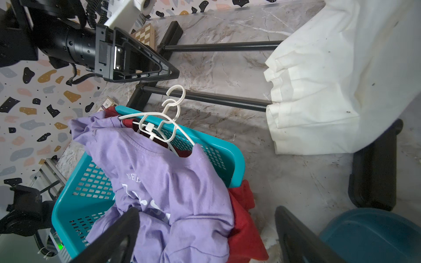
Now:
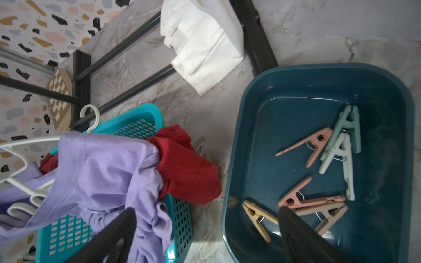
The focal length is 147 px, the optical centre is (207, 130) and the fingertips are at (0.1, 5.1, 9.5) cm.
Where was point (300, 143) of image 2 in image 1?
out of view
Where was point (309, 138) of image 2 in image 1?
out of view
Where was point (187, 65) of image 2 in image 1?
[283, 119]
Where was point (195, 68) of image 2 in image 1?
[288, 125]
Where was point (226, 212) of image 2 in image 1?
out of view
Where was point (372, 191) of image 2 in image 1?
out of view
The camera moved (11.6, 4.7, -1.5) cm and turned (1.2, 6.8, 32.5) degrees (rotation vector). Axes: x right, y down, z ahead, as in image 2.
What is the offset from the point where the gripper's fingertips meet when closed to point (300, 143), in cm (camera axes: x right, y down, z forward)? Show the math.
Same point in image 1: out of view, so can't triangulate
Estimated depth ≈ 21.6 cm
Right of the camera = (x − centre x) × depth / focal length = (300 − 207) × 21.6 / 147 = 13.7 cm
Down from the camera = (y − centre y) × depth / focal length = (143 − 130) × 21.6 / 147 = 1.9 cm
From the fingertips = (right, down, depth) − fingertips = (13.7, 1.9, 21.6) − (0.1, 5.1, 9.5) = (13.6, -3.2, 12.1) cm
Between the fingers? no
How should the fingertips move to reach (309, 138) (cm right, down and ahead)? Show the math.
Same point in image 1: out of view, so can't triangulate
Estimated depth ≈ 21.1 cm
Right of the camera = (x − centre x) × depth / focal length = (309 − 207) × 21.1 / 147 = 14.6 cm
Down from the camera = (y − centre y) × depth / focal length = (138 − 130) × 21.1 / 147 = 1.1 cm
From the fingertips = (right, down, depth) − fingertips = (14.6, 1.1, 21.1) − (0.1, 5.1, 9.5) = (14.5, -4.0, 11.6) cm
Between the fingers? no
